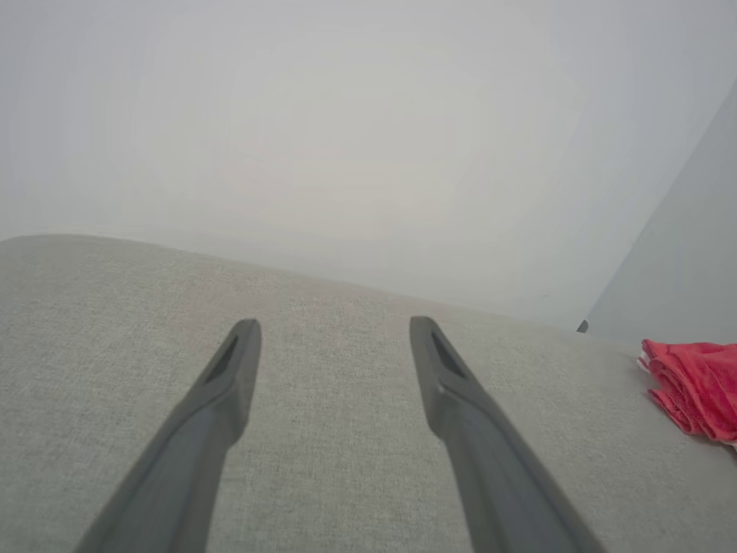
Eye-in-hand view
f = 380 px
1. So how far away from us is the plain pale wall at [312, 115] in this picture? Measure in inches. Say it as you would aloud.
Twenty-one inches.
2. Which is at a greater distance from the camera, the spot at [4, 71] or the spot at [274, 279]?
The spot at [4, 71].
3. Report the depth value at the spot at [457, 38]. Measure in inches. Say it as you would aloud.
Twenty inches.
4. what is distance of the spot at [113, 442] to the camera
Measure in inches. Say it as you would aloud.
Eight inches.
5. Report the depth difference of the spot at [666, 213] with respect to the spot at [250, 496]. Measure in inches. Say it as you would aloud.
Eighteen inches.
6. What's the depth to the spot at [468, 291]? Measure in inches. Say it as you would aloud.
Twenty-eight inches.
